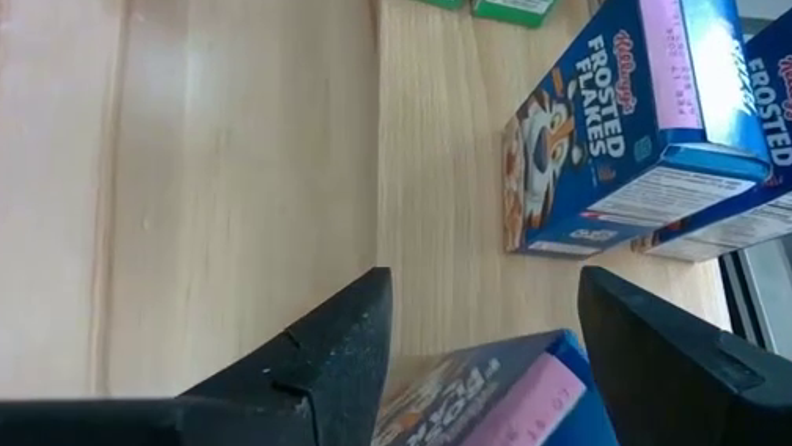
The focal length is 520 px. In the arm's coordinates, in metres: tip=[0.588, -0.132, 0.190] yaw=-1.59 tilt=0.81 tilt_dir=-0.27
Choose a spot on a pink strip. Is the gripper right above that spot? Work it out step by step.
Pink strip: pixel (503, 443)
Going straight down, the gripper lands at: (396, 368)
Error right in the image ≈ 0.004 m
Error up in the image ≈ -0.029 m
Image right, in the arm's axes = (cos(yaw), sin(yaw)) = (cos(-1.59), sin(-1.59)) = (-0.019, -1.000)
Image up, in the arm's axes = (-sin(yaw), cos(yaw)) = (1.000, -0.019)
Move = error right · image right + error up · image up = 0.004 · (-0.019, -1.000) + (-0.029) · (1.000, -0.019) = (-0.029, -0.003) m
Goal = tip + move = (0.588, -0.132) + (-0.029, -0.003) = (0.559, -0.135) m
Distance to move = √((-0.029)² + (-0.003)²) = 0.029 m
Lined up (within 0.02 m)? 0.029 ≥ 0.02, so no
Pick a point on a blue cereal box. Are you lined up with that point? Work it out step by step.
Blue cereal box: pixel (632, 138)
Going straight down, the gripper lands at: (396, 368)
Error right in the image ≈ 0.054 m
Error up in the image ≈ 0.060 m
Image right, in the arm's axes = (cos(yaw), sin(yaw)) = (cos(-1.59), sin(-1.59)) = (-0.019, -1.000)
Image up, in the arm's axes = (-sin(yaw), cos(yaw)) = (1.000, -0.019)
Move = error right · image right + error up · image up = 0.054 · (-0.019, -1.000) + 0.060 · (1.000, -0.019) = (0.059, -0.055) m
Goal = tip + move = (0.588, -0.132) + (0.059, -0.055) = (0.647, -0.187) m
Distance to move = √(0.059² + (-0.055)²) = 0.081 m
Lined up (within 0.02 m)? 0.081 ≥ 0.02, so no
